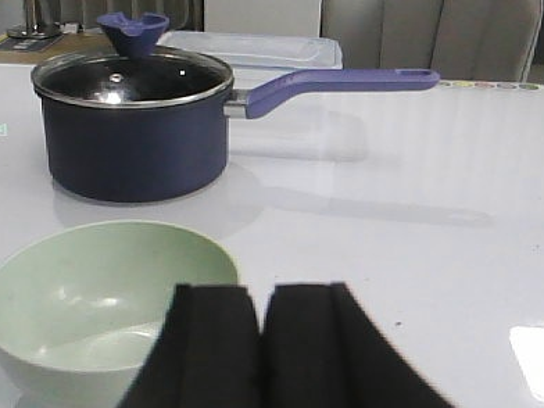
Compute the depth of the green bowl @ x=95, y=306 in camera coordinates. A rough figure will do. Around 0.44 m.
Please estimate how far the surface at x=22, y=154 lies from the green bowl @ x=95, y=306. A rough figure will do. Around 0.27 m.
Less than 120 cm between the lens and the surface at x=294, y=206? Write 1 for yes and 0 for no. 1
